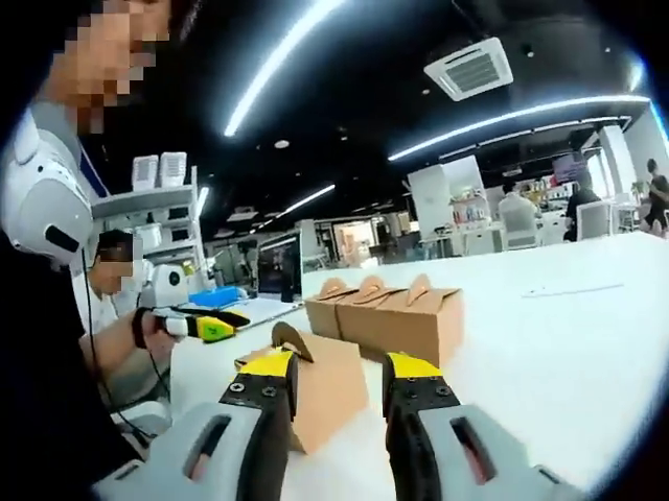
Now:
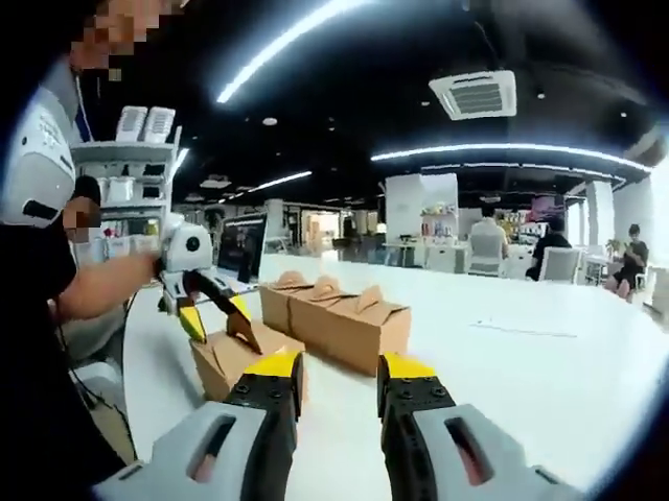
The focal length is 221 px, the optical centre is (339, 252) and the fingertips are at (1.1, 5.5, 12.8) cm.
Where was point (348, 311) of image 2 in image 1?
[399, 305]
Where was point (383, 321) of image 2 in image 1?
[437, 309]
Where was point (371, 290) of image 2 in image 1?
[419, 280]
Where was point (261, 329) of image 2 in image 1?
[313, 341]
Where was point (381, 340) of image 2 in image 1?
[438, 328]
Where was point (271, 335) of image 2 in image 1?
[323, 344]
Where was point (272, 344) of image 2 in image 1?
[324, 353]
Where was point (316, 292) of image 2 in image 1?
[362, 294]
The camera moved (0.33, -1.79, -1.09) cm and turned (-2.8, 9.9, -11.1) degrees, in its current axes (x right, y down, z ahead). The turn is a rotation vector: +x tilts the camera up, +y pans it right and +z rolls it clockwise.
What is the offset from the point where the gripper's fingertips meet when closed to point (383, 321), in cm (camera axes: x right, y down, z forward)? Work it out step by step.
Same point in image 1: (437, 309)
Lens distortion: too large to triangulate
Estimated depth: about 26.7 cm
Right of the camera: about 5.5 cm
Down from the camera: about 8.9 cm
Offset = (right, down, depth) - fingertips = (5.5, 8.9, 26.7) - (1.1, 5.5, 12.8) = (4.4, 3.4, 13.9) cm
Is that point where the fingertips would close? no
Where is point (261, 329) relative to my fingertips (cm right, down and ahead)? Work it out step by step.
Same point in image 1: (313, 341)
Lens distortion: too large to triangulate
Estimated depth: about 23.7 cm
Right of the camera: about -9.2 cm
Down from the camera: about 9.1 cm
Offset = (right, down, depth) - fingertips = (-9.2, 9.1, 23.7) - (1.1, 5.5, 12.8) = (-10.3, 3.6, 10.9) cm
Is that point where the fingertips would close? no
